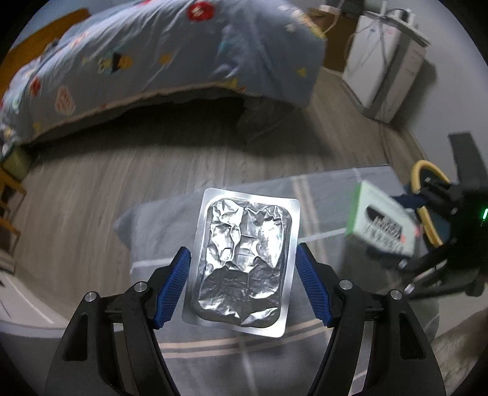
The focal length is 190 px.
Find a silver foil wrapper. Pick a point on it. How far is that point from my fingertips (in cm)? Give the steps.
Where the fingertips would meet: pixel (244, 250), depth ~ 13.1 cm
Silver foil wrapper: pixel (241, 266), depth ~ 10.4 cm
Forward = object depth - fingertip depth = 10.4 - 13.1 = -2.7 cm
Right of the fingertips ~ -0.2 cm
Down from the fingertips ~ 0.2 cm
Total distance = sqrt(forward**2 + right**2 + down**2) = sqrt((-2.7)**2 + (-0.2)**2 + 0.2**2) = 2.7 cm
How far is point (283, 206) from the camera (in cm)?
12.0
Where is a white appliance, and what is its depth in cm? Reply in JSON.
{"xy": [378, 94], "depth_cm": 65.3}
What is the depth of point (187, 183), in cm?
55.5
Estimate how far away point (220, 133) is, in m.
0.662
